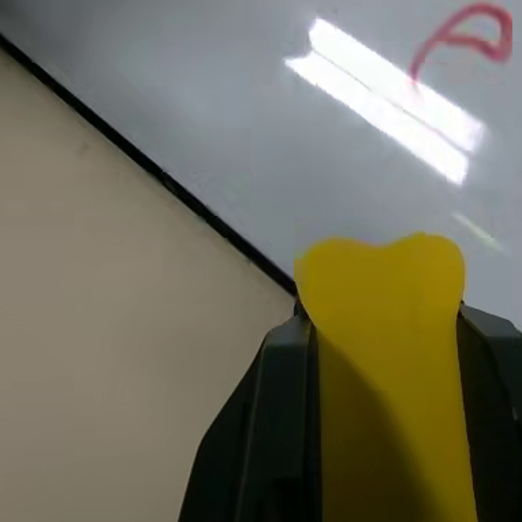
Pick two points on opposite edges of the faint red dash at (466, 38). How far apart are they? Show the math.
Real size ~ 2.7 cm
Opposite edges: (419, 50), (511, 27)
Apparent size = sqrt((511 - 419)**2 + (50 - 27)**2) = 95 px
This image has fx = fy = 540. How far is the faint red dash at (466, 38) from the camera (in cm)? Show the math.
Distance = focal length * real size / apparent size = 540 * 2.7 / 95 = 15.3 cm
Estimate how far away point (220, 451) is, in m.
0.066
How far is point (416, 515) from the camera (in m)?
0.081
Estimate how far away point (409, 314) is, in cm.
9.3
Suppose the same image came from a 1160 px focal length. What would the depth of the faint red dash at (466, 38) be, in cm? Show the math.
Distance = focal length * real size / apparent size = 1160 * 2.7 / 95 = 33.0 cm
